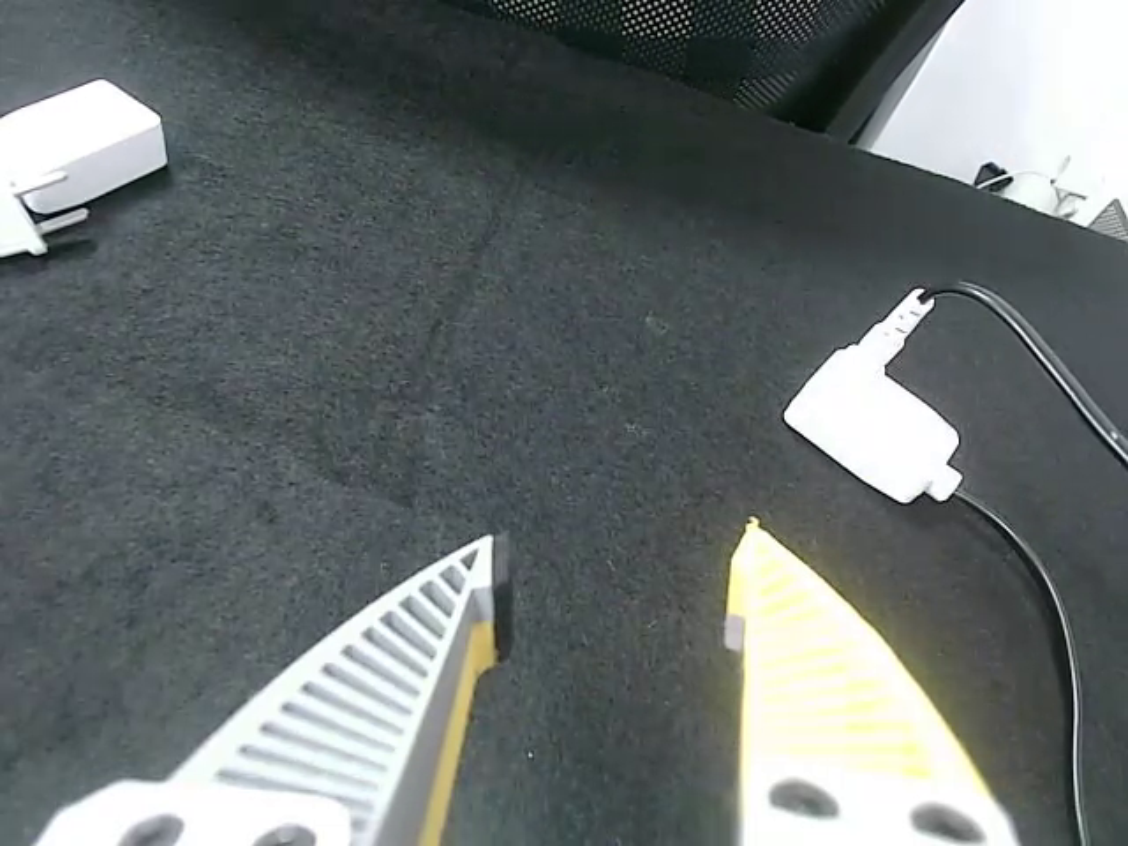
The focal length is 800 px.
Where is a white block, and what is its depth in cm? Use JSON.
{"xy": [80, 140], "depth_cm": 23.6}
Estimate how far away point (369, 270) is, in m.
0.26
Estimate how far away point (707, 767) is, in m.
0.19
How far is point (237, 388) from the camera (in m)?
0.22
